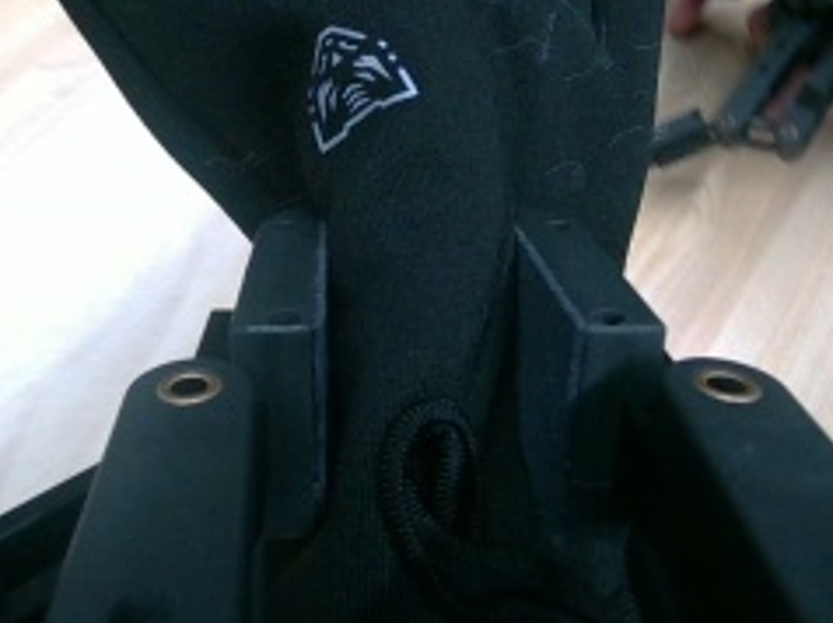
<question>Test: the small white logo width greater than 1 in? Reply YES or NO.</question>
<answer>NO</answer>
